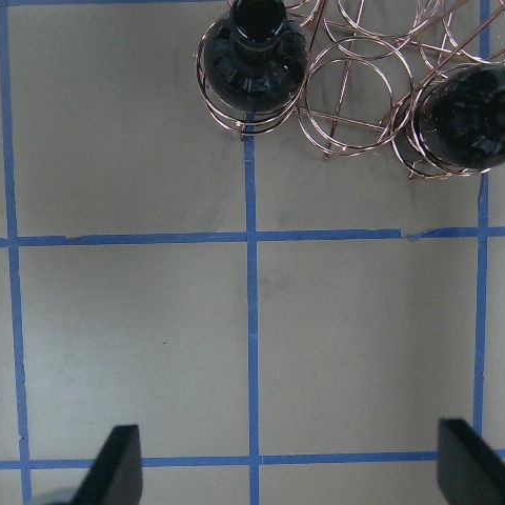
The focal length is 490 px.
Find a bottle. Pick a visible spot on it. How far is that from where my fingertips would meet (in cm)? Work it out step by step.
Where the fingertips would meet: at (286, 432), depth: about 16.0 cm
Bottle: at (255, 47), depth: about 24.1 cm
Ahead = object depth - fingertip depth = 24.1 - 16.0 = 8.1 cm
Right of the fingertips: about -1.0 cm
Down from the fingertips: about -16.0 cm
Distance = sqrt(ahead^2 + right^2 + down^2) = sqrt(8.1^2 + (-1.0)^2 + (-16.0)^2) = 18.0 cm
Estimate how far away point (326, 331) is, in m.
0.506
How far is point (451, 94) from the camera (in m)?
0.332
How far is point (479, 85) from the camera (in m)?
0.319
